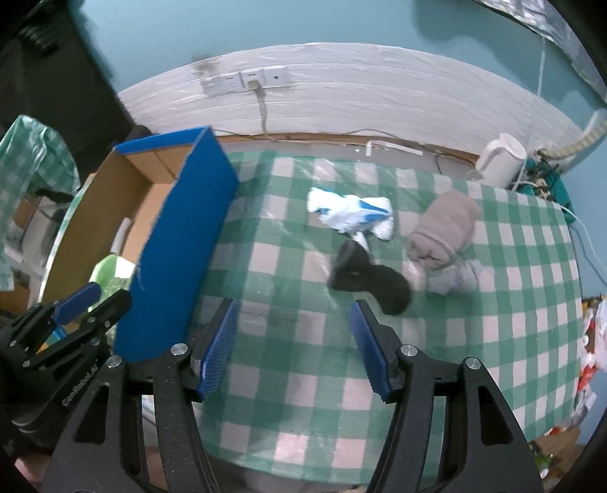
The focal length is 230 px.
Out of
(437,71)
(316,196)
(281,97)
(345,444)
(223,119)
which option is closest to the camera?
(345,444)

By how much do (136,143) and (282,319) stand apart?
0.34 metres

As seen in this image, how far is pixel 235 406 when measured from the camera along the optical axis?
0.20 m

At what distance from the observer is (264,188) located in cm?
30.8

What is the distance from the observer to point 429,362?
67 mm

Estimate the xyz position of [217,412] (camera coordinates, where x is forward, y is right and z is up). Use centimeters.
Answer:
(19.4, -9.0, -17.9)

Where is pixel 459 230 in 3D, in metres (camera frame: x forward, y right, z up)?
(0.218, 0.173, 0.018)

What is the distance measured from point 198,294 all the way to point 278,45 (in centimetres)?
74.1

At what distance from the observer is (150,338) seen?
18.3cm

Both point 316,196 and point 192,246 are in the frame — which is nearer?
point 192,246

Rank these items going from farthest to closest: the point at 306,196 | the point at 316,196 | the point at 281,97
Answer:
1. the point at 281,97
2. the point at 306,196
3. the point at 316,196

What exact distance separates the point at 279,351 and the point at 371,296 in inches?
4.65

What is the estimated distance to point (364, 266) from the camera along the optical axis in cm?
24.3

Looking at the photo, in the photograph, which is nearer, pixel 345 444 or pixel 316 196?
pixel 345 444

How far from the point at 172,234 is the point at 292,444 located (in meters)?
0.25

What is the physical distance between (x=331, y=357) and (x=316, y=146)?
823 millimetres

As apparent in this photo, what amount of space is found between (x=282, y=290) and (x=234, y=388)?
0.12 meters

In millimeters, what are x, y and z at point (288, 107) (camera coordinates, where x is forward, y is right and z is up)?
(765, -50, 519)

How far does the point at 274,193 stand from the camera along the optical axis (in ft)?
1.00

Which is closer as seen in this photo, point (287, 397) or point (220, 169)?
point (287, 397)

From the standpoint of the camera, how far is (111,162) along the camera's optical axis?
28.3 centimetres

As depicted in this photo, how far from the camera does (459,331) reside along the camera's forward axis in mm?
227

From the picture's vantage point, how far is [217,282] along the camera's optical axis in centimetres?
26.8
